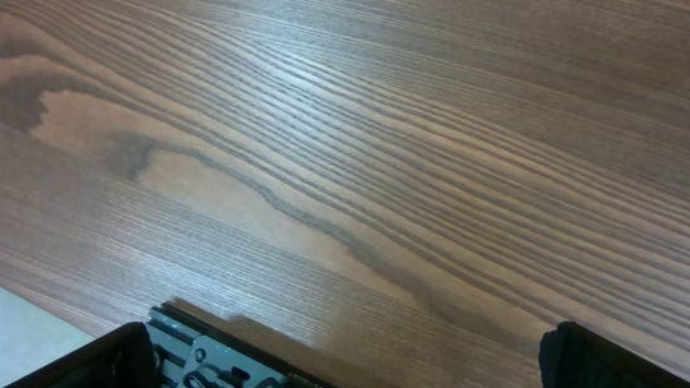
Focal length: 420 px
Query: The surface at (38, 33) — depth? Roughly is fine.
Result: Depth: 16 inches.
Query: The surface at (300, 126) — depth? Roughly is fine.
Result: Depth: 13 inches.
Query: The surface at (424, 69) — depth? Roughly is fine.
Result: Depth: 13 inches.
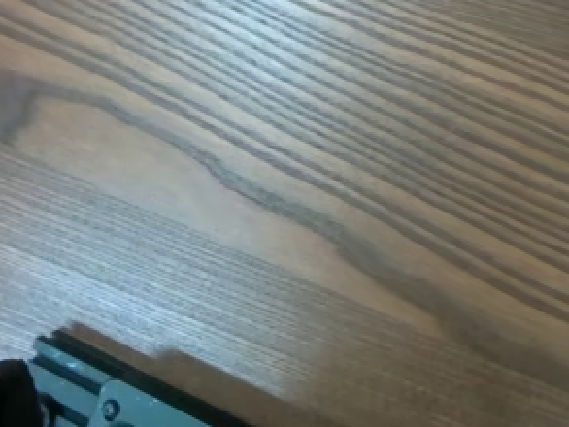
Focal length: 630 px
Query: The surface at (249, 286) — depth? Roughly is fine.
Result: Depth: 13 inches.
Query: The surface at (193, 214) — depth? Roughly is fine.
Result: Depth: 14 inches.
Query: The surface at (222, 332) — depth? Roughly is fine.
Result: Depth: 14 inches.
